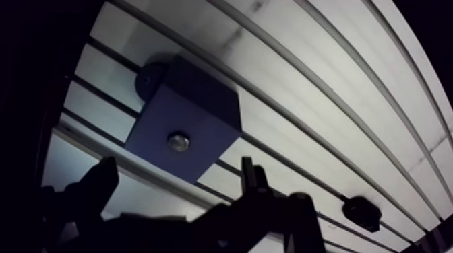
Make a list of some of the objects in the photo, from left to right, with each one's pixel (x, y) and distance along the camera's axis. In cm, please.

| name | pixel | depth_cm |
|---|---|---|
| black plastic part | [150, 77] | 24.0 |
| metal bolt | [178, 141] | 20.8 |
| blue box | [190, 101] | 19.0 |
| black plastic part | [360, 211] | 36.1 |

